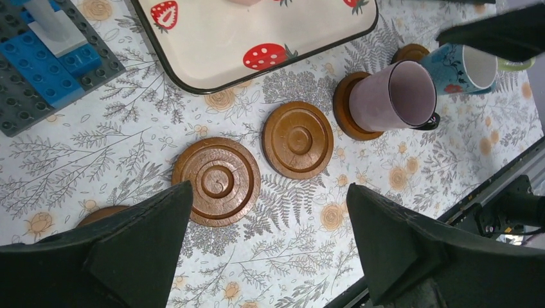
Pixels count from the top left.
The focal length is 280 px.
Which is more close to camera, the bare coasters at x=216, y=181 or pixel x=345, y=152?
the bare coasters at x=216, y=181

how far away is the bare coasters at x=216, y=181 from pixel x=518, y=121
approx. 0.703 metres

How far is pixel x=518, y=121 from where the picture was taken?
approx. 0.628 metres

